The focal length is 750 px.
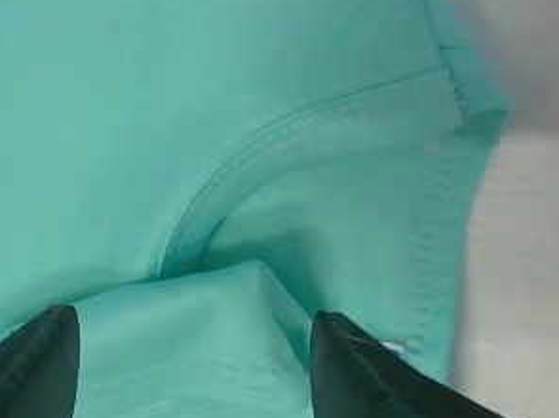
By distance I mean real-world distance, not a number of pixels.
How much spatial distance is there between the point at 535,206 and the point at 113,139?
0.377 feet

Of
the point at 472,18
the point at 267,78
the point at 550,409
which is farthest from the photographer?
the point at 550,409

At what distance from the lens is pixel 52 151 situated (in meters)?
0.223

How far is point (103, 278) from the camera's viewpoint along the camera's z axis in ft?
0.796

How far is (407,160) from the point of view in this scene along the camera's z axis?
19.2 cm

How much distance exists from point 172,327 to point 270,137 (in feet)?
0.216

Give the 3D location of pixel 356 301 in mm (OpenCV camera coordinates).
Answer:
(22, 26, 217)

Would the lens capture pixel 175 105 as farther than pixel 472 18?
Yes

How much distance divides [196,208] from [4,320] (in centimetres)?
10.2

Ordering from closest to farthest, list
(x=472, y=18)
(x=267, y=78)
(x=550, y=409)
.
(x=472, y=18) → (x=267, y=78) → (x=550, y=409)

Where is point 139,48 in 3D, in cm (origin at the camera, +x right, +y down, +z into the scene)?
(-3.7, -4.3, 19.8)

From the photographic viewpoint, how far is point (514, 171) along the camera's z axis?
0.185 meters

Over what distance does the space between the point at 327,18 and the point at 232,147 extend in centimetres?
4.4

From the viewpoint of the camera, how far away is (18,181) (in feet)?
0.765

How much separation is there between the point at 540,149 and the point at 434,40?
0.117 feet

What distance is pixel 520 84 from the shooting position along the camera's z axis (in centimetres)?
17.5

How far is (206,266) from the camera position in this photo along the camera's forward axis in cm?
22.7

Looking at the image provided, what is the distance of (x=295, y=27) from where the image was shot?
7.21 inches

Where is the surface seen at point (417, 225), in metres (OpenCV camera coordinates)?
(0.035, 0.004, 0.200)

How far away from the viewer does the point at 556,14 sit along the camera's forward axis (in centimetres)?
16.6

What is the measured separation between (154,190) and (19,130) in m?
0.047
